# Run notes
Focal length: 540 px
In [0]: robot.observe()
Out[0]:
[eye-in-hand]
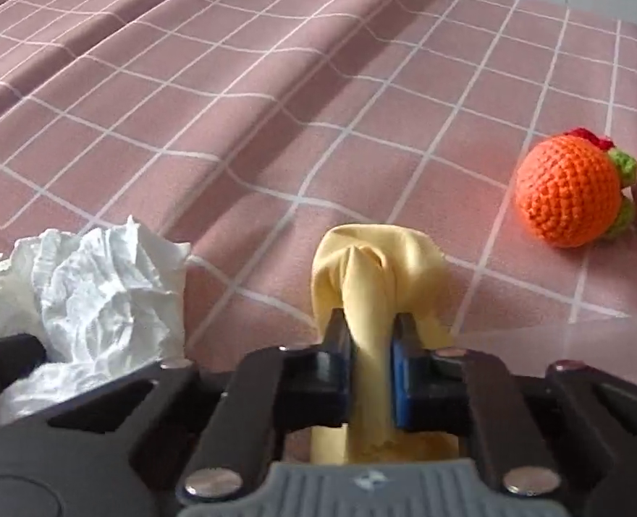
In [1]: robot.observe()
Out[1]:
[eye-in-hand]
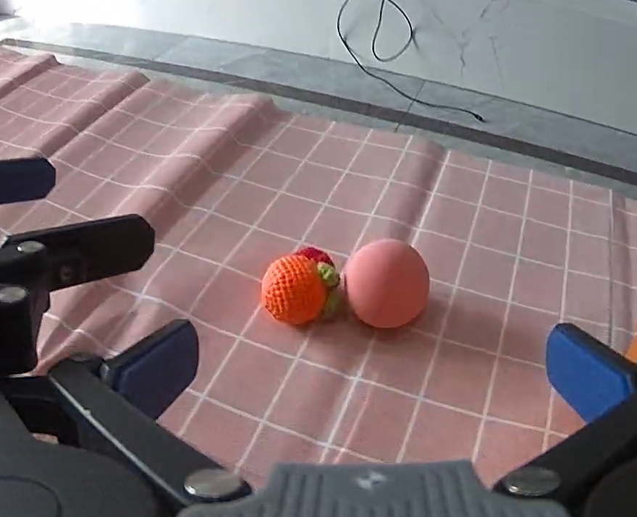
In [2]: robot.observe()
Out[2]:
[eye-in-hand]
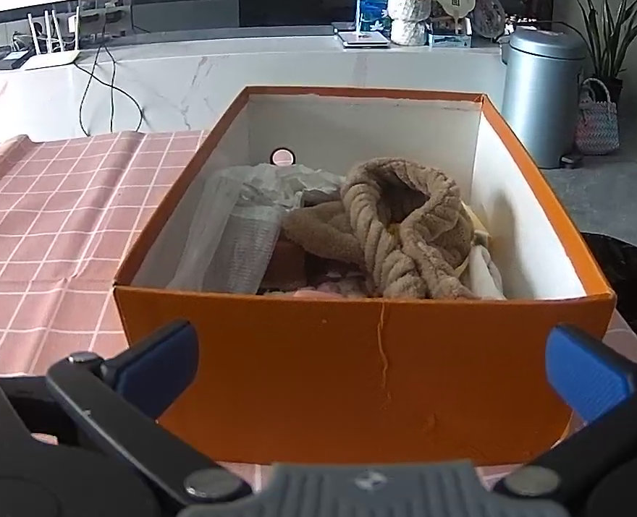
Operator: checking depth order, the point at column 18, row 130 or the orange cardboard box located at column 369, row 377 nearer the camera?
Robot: That would be the orange cardboard box located at column 369, row 377.
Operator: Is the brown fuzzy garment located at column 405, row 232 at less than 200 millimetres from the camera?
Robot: No
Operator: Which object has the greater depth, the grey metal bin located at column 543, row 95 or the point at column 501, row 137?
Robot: The grey metal bin located at column 543, row 95 lies farther out.
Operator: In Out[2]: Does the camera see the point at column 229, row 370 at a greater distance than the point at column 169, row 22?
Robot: No
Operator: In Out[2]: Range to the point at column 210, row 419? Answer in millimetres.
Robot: Maybe 251 millimetres.
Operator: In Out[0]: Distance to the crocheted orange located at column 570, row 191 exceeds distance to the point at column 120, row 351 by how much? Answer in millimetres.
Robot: The crocheted orange located at column 570, row 191 is farther by 36 millimetres.
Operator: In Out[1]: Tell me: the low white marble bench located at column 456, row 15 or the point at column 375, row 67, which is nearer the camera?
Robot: The closer one is the low white marble bench located at column 456, row 15.
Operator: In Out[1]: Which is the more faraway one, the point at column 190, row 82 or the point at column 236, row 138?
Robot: The point at column 190, row 82 is farther.
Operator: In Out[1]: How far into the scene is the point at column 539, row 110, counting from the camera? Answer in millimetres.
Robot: That's 1350 millimetres.
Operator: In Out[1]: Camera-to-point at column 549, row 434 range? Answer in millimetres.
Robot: Roughly 281 millimetres from the viewpoint.
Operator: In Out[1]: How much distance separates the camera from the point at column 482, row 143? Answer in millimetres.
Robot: About 1235 millimetres.
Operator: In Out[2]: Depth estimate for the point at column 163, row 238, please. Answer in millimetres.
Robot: 263 millimetres, roughly.
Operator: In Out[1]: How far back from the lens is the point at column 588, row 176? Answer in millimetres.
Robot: Depth: 1150 millimetres.
